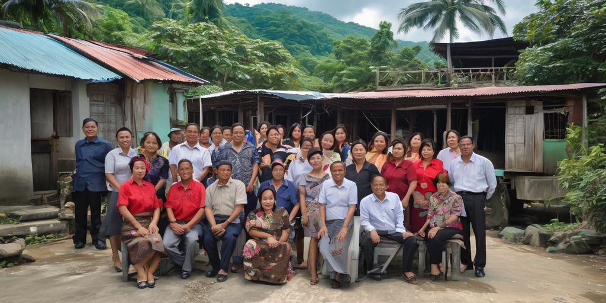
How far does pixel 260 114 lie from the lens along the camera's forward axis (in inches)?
543

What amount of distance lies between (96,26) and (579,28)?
72.1 ft

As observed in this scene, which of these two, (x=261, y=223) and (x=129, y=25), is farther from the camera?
(x=129, y=25)

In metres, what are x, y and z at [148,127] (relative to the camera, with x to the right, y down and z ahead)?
(-3.38, -0.52, 10.05)

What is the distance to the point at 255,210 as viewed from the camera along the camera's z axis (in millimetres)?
4988

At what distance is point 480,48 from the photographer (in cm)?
2134

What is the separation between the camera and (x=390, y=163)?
17.9ft

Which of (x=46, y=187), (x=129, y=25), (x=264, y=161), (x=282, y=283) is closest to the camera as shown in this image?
(x=282, y=283)

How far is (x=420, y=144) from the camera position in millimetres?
5609

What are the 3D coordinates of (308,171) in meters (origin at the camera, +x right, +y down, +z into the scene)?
(0.06, 0.24, 5.46)

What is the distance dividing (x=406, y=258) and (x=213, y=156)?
8.74ft

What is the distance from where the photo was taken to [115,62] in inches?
367

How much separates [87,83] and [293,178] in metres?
5.48

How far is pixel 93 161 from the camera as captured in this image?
19.7 feet

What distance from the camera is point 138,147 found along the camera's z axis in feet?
29.6

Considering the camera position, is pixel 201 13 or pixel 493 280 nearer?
pixel 493 280

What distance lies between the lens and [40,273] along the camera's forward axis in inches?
200

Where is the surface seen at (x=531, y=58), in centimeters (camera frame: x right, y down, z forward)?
(740, -302, 1489)

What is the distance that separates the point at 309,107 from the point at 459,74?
344 inches

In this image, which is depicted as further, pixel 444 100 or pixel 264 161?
pixel 444 100

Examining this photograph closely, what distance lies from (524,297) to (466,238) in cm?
100

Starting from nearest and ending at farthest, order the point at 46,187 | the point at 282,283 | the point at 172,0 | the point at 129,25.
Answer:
the point at 282,283 → the point at 46,187 → the point at 129,25 → the point at 172,0

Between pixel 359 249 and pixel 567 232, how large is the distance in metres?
5.16
